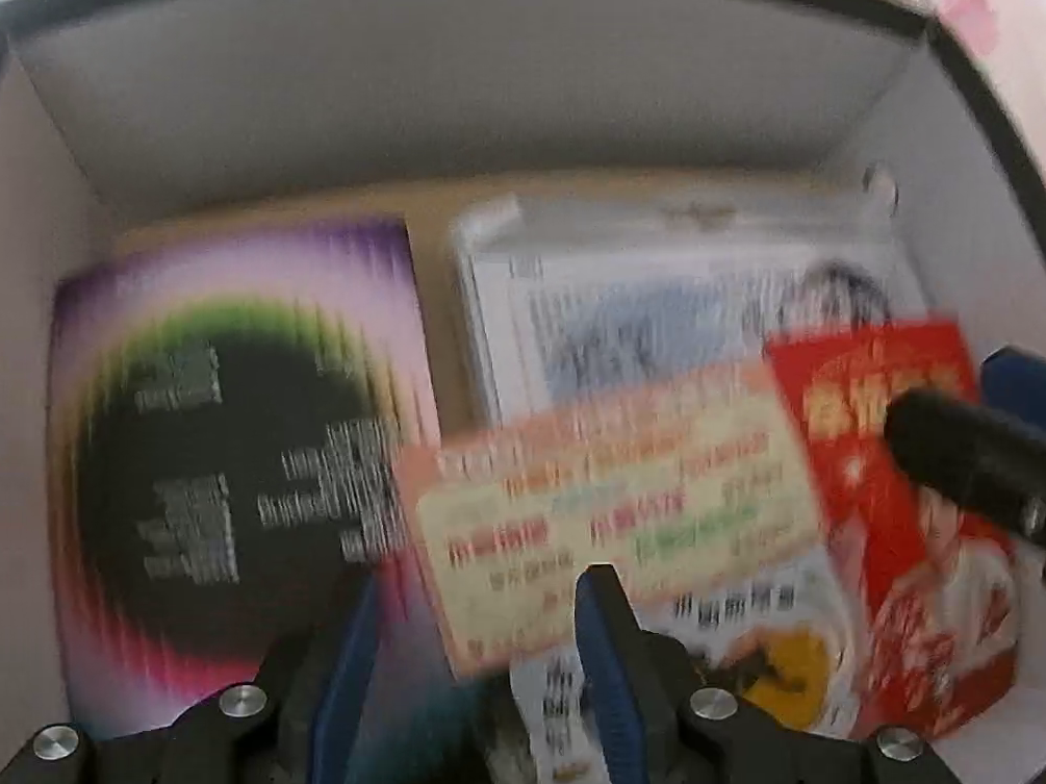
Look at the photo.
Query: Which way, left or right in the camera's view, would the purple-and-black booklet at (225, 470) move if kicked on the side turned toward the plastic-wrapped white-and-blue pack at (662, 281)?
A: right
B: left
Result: B
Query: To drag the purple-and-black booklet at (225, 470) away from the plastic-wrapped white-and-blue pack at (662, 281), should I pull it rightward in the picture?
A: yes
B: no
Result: B
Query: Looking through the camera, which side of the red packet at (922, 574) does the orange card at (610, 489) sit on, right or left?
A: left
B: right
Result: A
